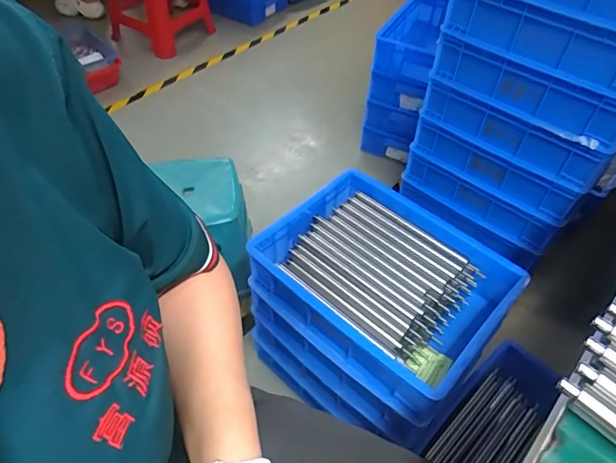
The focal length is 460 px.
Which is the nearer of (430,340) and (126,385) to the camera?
(126,385)

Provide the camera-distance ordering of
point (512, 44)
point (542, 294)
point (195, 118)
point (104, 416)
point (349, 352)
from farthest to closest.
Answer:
point (195, 118) → point (542, 294) → point (512, 44) → point (349, 352) → point (104, 416)

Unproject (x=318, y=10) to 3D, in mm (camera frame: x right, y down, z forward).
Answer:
(51, -1103, 2279)

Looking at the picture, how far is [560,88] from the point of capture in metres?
0.832

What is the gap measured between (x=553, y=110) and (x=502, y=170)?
7.06 inches

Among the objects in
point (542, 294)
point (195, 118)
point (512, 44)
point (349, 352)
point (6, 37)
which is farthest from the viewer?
point (195, 118)

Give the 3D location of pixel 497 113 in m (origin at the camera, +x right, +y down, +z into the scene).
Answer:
(0.395, -0.246, 0.950)

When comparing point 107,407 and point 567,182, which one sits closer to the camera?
point 107,407

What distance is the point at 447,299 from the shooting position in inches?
31.48

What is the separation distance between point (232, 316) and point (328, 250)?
497mm

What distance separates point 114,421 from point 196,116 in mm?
1802

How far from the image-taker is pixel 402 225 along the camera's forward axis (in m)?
0.866

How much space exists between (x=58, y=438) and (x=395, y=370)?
533 mm

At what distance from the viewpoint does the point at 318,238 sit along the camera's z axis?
0.852 meters

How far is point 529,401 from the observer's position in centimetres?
95.6

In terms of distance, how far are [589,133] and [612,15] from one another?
19.5 cm

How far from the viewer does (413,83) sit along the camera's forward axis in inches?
52.03

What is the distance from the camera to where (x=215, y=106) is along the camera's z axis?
1894 millimetres

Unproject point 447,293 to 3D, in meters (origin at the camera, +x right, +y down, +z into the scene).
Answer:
(0.245, 0.108, 0.798)

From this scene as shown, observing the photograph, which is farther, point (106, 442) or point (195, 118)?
point (195, 118)

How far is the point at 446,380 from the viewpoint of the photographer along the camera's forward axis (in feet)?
2.091

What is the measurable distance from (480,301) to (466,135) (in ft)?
1.277

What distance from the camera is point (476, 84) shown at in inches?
36.79
